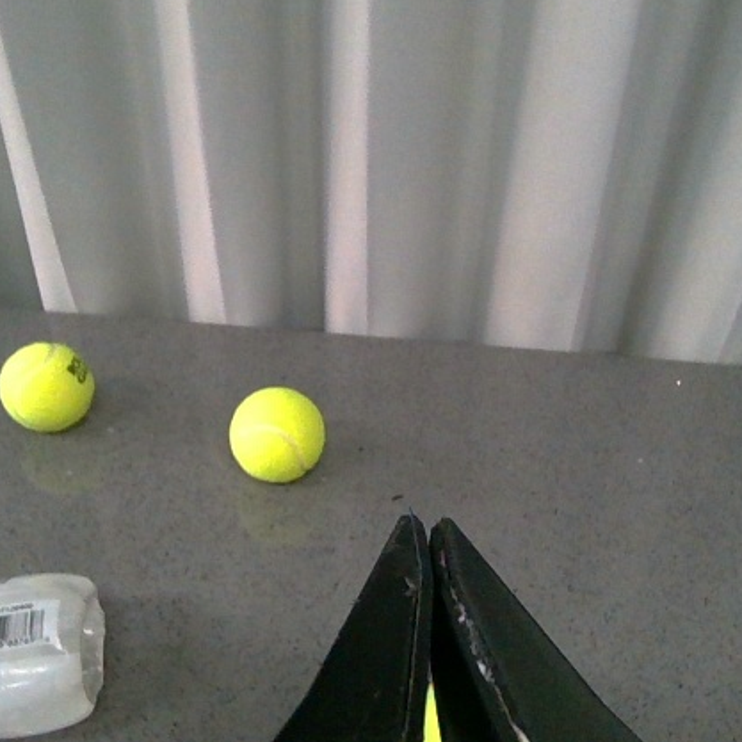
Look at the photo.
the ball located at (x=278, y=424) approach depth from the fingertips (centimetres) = 32.6
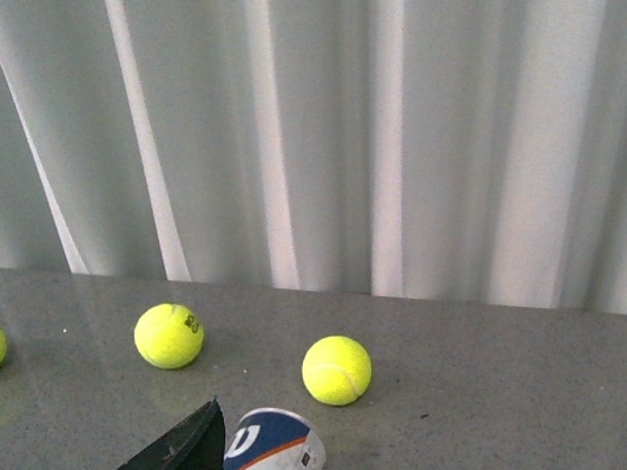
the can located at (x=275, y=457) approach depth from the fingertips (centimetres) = 19.0
